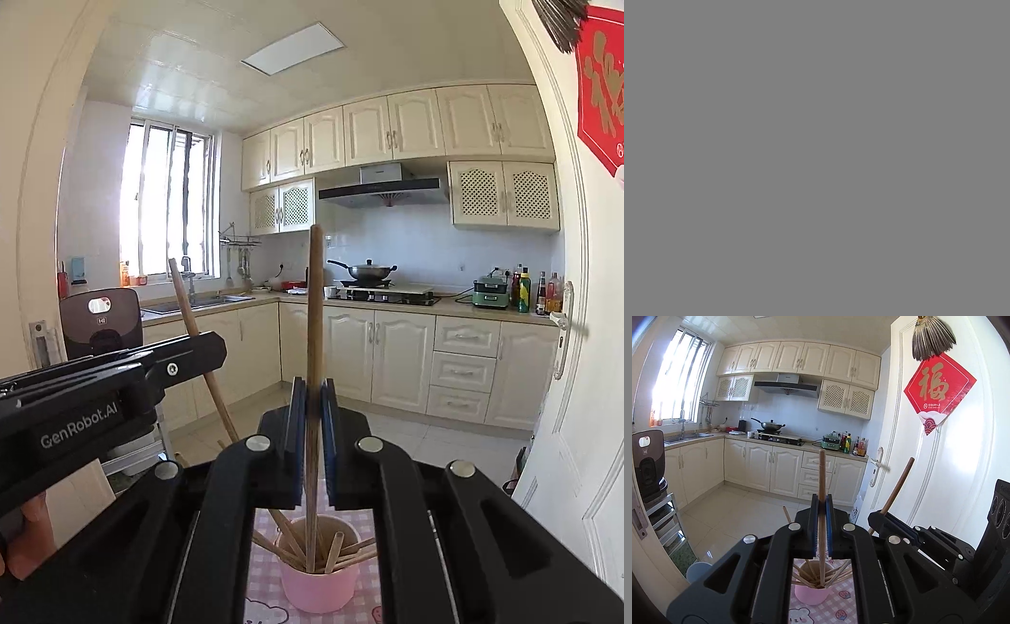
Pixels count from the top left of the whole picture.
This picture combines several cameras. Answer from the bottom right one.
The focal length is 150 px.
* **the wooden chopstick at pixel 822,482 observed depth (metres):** 0.13
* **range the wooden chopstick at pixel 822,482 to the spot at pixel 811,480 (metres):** 1.75
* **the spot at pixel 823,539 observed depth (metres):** 0.11
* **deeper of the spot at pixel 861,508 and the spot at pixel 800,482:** spot at pixel 800,482
